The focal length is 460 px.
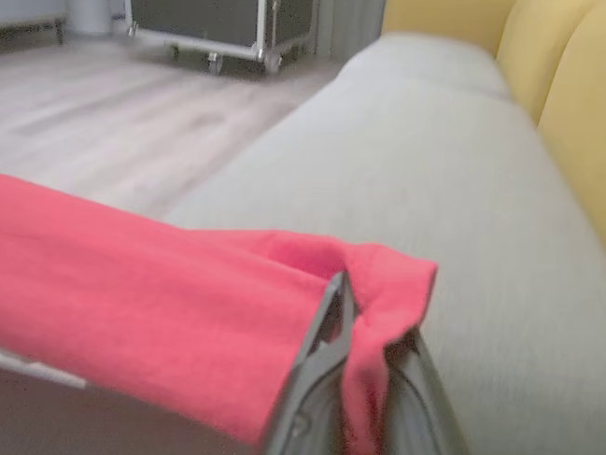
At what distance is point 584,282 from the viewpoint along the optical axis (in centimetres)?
46.8

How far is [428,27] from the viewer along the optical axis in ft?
7.541

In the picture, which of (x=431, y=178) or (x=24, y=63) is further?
(x=24, y=63)

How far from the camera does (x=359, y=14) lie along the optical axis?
124.78 inches

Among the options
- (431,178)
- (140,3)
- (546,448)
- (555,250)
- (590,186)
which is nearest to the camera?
(546,448)

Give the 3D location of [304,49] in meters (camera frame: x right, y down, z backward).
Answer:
(0.020, -1.222, -3.240)

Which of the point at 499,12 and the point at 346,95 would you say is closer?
the point at 346,95

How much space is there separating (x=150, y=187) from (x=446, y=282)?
42.19 inches

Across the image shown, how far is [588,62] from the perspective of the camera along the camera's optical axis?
3.044 ft

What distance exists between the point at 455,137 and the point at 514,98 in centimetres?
76.0

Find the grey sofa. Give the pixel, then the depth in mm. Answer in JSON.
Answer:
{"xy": [431, 154], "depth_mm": 729}

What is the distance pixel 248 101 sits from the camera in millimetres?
2165

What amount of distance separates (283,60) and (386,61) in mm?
1569

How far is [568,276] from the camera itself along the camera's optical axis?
472mm

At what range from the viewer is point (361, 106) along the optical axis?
0.938 metres

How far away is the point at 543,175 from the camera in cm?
73.5

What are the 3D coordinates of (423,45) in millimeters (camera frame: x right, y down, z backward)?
(509, -770, -1925)

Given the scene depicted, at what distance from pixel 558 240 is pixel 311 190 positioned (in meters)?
0.314
